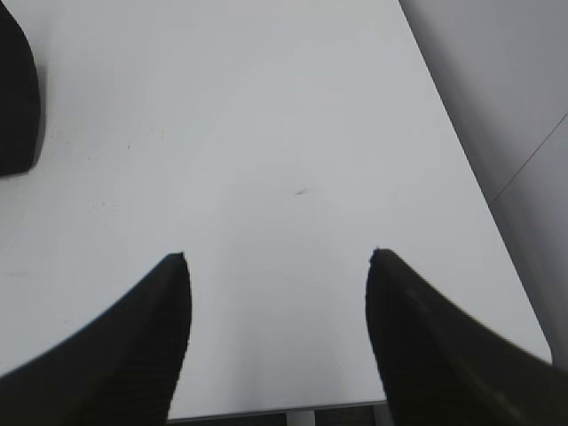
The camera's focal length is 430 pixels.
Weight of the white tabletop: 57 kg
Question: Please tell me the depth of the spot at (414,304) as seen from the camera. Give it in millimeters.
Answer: 90

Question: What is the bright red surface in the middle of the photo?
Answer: It's white, not red; it looks like a tabletop.

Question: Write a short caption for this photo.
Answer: Dark gripper fingers over a bare white surface

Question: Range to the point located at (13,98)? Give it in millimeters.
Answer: 381

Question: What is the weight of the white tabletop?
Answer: 57 kg

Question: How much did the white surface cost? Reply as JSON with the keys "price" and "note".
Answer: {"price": null, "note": "The photo doesn't show what it cost."}

